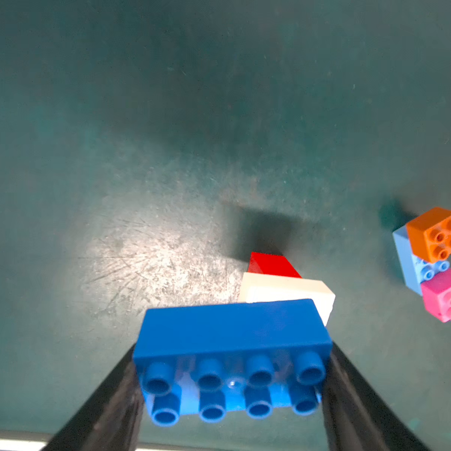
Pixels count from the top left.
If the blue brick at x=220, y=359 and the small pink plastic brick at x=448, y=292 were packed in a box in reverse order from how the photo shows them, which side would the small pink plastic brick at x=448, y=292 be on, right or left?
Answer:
left
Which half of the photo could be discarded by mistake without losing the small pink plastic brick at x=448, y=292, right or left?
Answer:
left
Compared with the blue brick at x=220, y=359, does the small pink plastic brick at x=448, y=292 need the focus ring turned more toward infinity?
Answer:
yes
